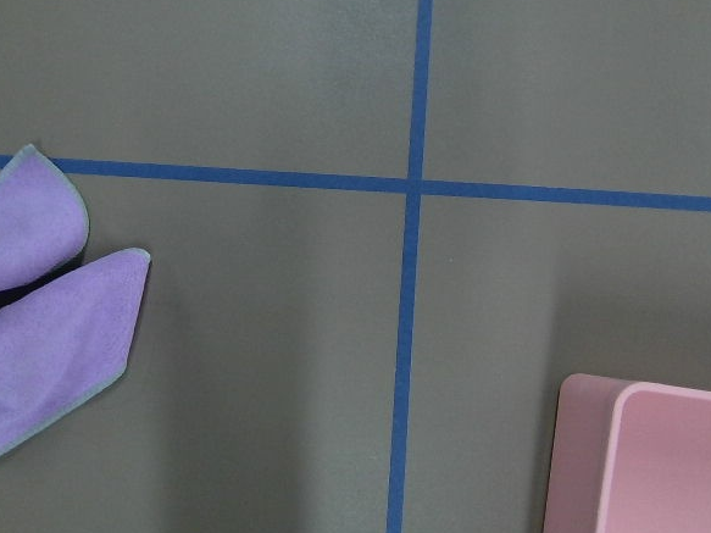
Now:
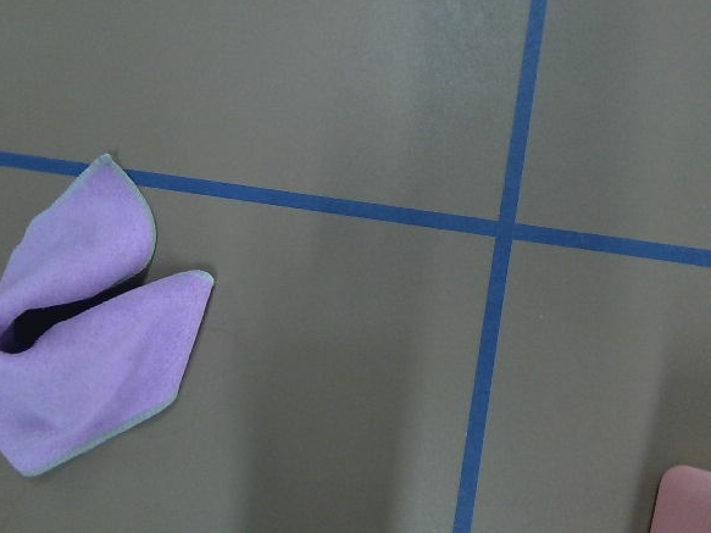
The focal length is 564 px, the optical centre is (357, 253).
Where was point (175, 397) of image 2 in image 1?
[124, 368]
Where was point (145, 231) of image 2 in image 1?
[78, 215]
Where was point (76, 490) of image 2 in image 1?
[36, 468]
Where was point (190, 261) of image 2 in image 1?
[125, 240]
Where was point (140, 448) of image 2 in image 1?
[95, 420]
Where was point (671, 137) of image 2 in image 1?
[548, 94]
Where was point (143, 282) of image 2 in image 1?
[82, 263]
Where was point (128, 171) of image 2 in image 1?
[54, 160]
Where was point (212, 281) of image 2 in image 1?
[149, 257]
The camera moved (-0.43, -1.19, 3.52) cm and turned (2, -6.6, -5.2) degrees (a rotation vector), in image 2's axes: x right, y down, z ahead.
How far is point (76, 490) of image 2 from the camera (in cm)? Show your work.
Match in image 1: (36, 468)
Lens distortion: small
Without the rotation = (36, 468) rotated by (-2, 6.6, 5.2) degrees = (96, 452)
Parallax in y = 452 - 490 = -38 px
Pixels from centre = 452 - 253 = 199 px
Depth = (focal length * move down - pixels from centre * move ahead) / parallax = (564 * (-1.19) - 199 * 3.52) / (-38) = (-671.16 - 700.48) / (-38) = -1371.64 / (-38) = 36.1 cm
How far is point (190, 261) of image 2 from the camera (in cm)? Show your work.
Match in image 1: (125, 240)
Lens distortion: small
Without the rotation = (125, 240) rotated by (-2, 6.6, 5.2) degrees = (199, 243)
Parallax in y = 243 - 261 = -18 px
Pixels from centre = 243 - 253 = -10 px
Depth = (focal length * move down - pixels from centre * move ahead) / parallax = (564 * (-1.19) - (-10) * 3.52) / (-18) = (-671.16 - (-35.2)) / (-18) = -635.96 / (-18) = 35.3 cm
